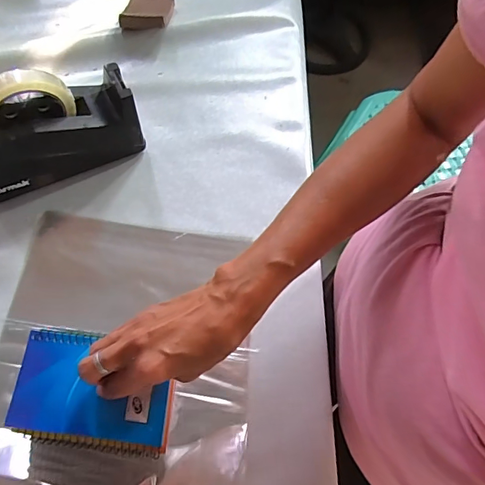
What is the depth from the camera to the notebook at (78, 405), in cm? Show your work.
Opposite edges: (16, 377), (172, 403)
Real span across the view: about 13.7 cm
Apparent span = sqrt((172 - 16)^2 + (403 - 377)^2) = 158 px
Focal length: about 420 px
Depth = focal length * real span / apparent span = 420 * 13.7 / 158 = 36.4 cm
